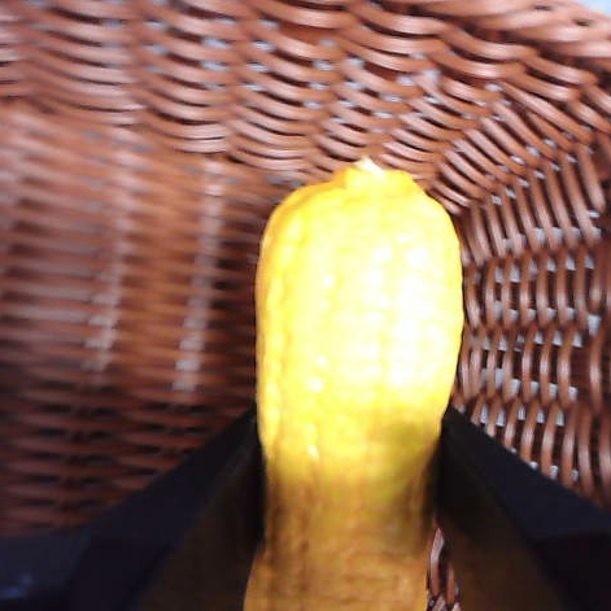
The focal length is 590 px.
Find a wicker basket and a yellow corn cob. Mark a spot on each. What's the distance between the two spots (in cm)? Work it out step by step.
Wicker basket: at (122, 131), depth ≈ 17.1 cm
Yellow corn cob: at (361, 313), depth ≈ 10.3 cm
Gap in the image plane ≈ 8.5 cm
Depth gap = 17.1 - 10.3 = 6.8 cm
Straight-line distance = sqrt(gap in the image plane^2 + depth gap^2) = sqrt(8.5^2 + 6.8^2) = 10.9 cm
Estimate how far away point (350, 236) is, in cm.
10.3
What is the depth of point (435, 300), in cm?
10.8
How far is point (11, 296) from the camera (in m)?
0.17
